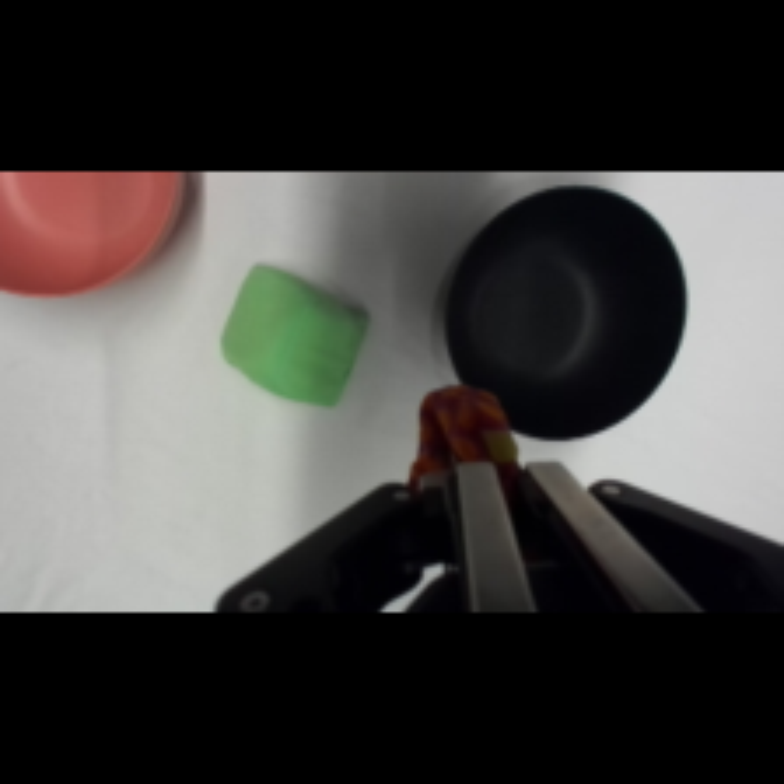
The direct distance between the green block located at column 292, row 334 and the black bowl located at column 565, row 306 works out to 22.4 cm.
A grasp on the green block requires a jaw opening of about 10.0 cm.
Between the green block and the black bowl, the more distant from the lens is the black bowl.
